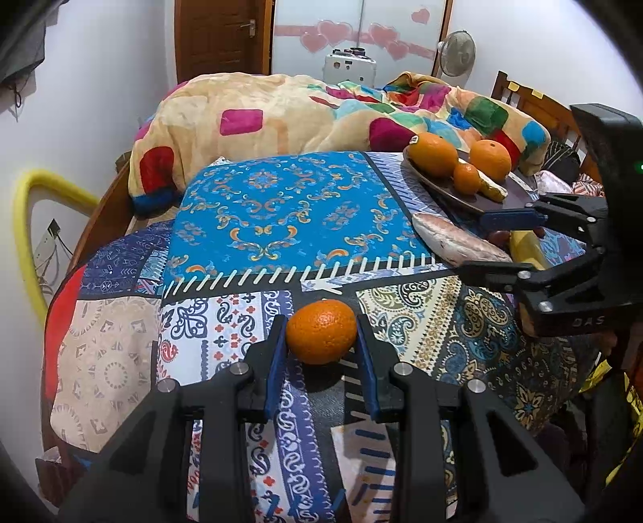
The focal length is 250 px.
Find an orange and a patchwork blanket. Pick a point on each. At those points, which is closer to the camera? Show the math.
Orange: pixel (322, 331), depth ≈ 9.7 cm
Patchwork blanket: pixel (237, 117), depth ≈ 43.7 cm
Comparison: 9.7 < 43.7
Closer to the camera: orange
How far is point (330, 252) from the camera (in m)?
0.178
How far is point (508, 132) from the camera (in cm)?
51.3
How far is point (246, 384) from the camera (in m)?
0.071
